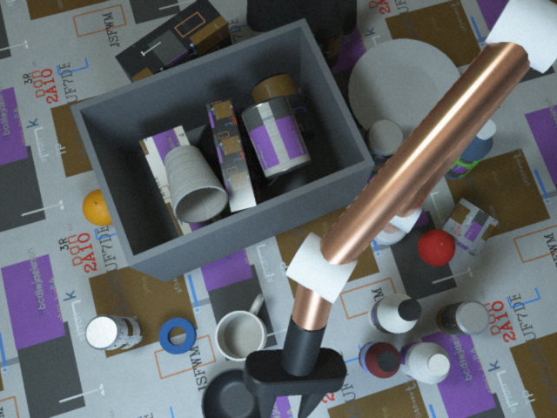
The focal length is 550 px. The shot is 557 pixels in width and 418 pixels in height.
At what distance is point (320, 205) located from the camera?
929 mm

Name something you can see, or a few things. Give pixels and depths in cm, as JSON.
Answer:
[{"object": "mug", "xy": [241, 333], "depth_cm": 97.0}, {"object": "can", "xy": [113, 333], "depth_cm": 85.0}, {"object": "bottle", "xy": [425, 361], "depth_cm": 80.9}]

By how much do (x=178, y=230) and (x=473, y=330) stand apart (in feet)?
1.601

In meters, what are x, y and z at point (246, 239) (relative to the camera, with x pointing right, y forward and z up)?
(-0.053, 0.937, -0.051)

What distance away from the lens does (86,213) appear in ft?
3.209

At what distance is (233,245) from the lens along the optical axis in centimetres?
94.0

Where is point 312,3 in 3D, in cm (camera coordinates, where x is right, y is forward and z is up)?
(6.7, 110.6, 41.2)

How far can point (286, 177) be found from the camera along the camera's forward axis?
3.388 feet

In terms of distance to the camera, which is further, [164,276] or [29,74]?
[29,74]

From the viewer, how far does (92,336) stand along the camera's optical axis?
85.0 centimetres

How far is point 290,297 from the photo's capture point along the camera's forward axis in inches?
38.79

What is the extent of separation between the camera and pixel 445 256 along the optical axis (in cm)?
93.7

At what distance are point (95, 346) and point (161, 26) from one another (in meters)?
0.502

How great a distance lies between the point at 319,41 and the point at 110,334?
1.973 feet

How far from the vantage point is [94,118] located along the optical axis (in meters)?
0.881

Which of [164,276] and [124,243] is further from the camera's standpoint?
[164,276]

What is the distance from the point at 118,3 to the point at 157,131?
31.3 cm

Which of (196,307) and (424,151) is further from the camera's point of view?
(196,307)
